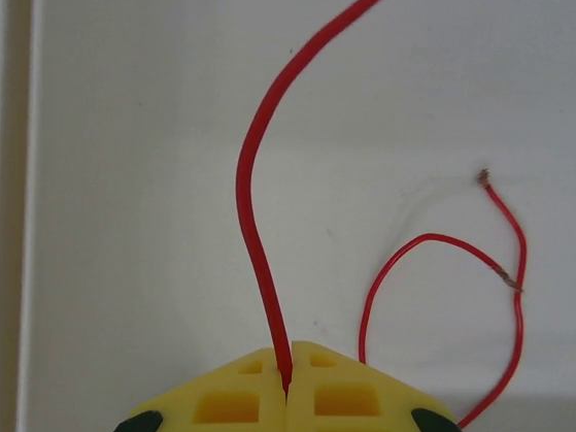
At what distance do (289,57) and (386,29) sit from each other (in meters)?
0.043

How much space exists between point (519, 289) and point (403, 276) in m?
0.054

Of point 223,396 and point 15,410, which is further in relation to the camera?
point 15,410

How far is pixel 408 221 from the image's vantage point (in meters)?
0.173

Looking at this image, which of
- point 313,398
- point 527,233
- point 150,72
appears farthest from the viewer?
point 527,233

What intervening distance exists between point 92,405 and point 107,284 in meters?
0.051

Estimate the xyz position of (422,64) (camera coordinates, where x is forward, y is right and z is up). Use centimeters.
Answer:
(17.0, 5.7, 6.4)

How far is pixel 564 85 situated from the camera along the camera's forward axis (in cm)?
17.7

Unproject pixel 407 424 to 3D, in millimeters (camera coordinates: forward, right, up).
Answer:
(60, 18, -31)

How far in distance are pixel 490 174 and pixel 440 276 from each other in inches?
1.95

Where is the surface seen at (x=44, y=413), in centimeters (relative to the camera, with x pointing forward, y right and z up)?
(16.3, -10.0, -8.1)

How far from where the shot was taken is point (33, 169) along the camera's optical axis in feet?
0.521

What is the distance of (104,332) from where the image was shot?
160 millimetres

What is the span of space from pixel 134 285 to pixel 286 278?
62 millimetres

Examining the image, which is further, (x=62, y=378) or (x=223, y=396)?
(x=62, y=378)

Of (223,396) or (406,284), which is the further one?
(406,284)

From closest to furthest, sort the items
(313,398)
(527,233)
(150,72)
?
(313,398), (150,72), (527,233)

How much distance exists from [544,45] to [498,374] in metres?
0.146

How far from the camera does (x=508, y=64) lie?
0.174m

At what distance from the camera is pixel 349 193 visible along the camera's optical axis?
17.1 centimetres

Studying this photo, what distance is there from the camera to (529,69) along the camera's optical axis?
175 mm

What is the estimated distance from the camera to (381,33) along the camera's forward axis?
16.8cm

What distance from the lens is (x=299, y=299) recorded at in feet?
0.562
